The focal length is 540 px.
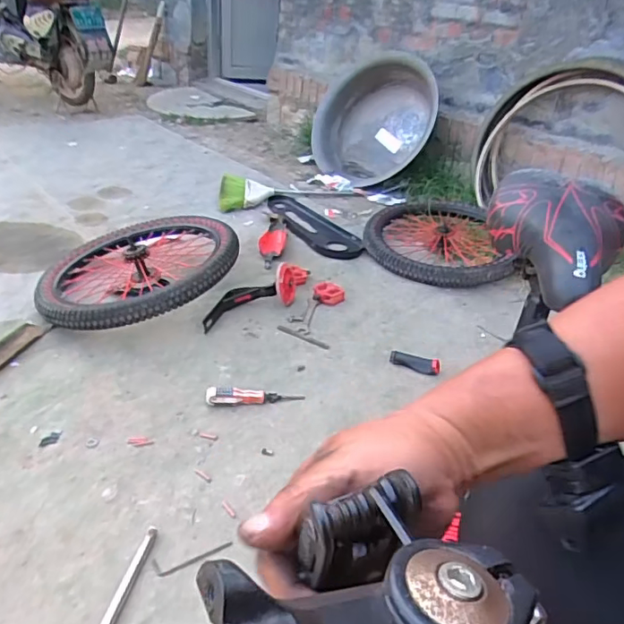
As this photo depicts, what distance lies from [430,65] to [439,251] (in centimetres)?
86.1

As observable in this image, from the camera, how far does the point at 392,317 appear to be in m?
1.375

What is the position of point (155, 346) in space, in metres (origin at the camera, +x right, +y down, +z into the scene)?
(-0.344, 0.074, 1.183)

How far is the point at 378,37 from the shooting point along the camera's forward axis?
206.1 centimetres

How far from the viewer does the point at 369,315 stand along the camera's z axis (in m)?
1.377

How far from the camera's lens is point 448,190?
1932mm

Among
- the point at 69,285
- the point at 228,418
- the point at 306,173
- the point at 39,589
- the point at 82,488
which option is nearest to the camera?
the point at 39,589

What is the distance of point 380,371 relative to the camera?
46.82 inches

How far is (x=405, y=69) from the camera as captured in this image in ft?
6.839

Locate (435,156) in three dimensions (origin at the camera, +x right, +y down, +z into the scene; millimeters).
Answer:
(482, -608, 2066)

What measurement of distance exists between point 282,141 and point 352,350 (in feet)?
6.085

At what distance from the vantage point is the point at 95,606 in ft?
2.353

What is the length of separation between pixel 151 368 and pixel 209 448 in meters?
0.270

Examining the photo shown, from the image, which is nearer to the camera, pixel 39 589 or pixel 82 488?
pixel 39 589

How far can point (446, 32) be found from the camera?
6.109ft

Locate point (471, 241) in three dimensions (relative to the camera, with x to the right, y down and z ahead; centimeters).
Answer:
(47.9, -21.3, 159.9)

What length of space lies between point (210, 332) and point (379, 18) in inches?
60.57

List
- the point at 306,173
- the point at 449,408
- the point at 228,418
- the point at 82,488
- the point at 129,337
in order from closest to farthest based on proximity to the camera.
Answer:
1. the point at 449,408
2. the point at 82,488
3. the point at 228,418
4. the point at 129,337
5. the point at 306,173

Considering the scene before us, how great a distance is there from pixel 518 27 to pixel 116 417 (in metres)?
1.620

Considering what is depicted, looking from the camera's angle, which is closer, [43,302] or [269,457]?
[269,457]

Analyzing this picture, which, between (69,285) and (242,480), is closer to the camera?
(242,480)

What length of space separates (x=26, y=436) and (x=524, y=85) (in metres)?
1.691

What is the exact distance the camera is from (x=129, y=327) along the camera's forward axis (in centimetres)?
116.6
